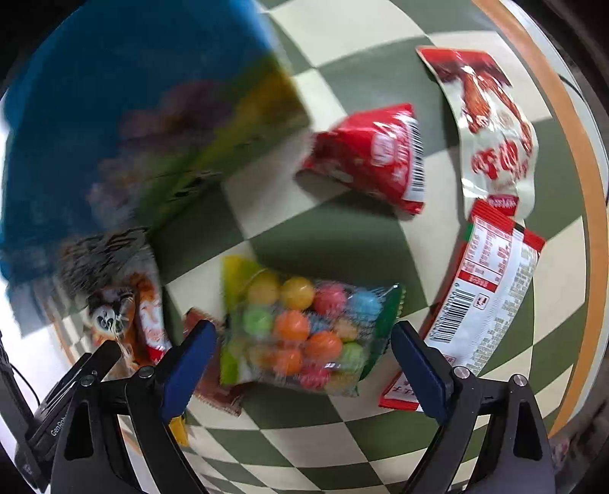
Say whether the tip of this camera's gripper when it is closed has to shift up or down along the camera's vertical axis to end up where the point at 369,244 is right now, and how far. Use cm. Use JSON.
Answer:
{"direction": "up", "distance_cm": 4.4}

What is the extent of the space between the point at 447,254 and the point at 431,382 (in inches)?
2.76

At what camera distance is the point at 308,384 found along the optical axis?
4.58 inches

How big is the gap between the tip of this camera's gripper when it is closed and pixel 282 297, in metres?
0.022

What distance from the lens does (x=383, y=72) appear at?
3.68 inches

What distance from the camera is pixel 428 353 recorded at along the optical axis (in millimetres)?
78

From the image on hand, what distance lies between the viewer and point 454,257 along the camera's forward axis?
108mm

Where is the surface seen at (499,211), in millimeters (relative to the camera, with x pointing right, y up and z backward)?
(107, 25, -92)

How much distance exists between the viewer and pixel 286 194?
0.125m

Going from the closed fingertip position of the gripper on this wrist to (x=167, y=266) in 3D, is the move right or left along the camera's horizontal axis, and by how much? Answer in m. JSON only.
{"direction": "left", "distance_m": 0.099}

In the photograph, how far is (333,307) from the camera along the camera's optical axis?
116 millimetres

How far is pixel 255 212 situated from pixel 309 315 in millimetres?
64

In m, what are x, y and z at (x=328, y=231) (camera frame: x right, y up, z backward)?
(0.014, 0.014, -0.122)

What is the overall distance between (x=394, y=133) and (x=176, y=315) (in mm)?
186

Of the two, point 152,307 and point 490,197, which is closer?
point 490,197

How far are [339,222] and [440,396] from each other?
3.69 inches

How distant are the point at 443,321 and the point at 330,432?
11.9 cm

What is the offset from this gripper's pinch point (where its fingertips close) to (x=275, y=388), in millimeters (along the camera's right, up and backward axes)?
(-19, -55, -17)

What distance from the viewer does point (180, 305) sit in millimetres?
156

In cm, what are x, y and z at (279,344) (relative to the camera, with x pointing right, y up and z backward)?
(-1.2, -4.6, -11.8)

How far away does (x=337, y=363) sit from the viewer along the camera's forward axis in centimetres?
11.3

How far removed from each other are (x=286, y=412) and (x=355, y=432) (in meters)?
0.055

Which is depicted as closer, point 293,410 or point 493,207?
point 493,207

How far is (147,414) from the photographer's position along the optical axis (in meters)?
0.047
